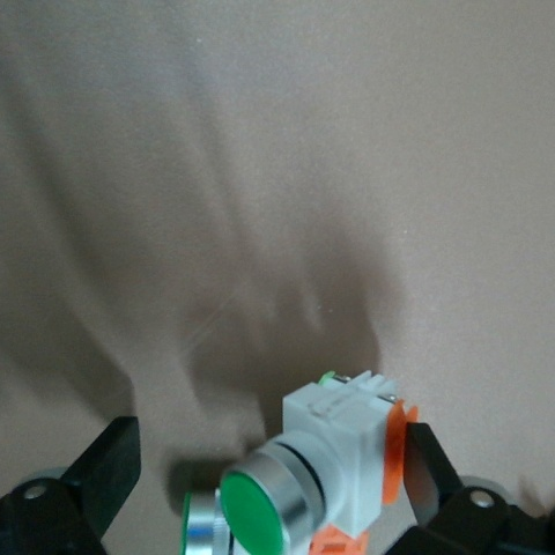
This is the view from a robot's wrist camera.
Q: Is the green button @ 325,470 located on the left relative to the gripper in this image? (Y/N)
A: N.
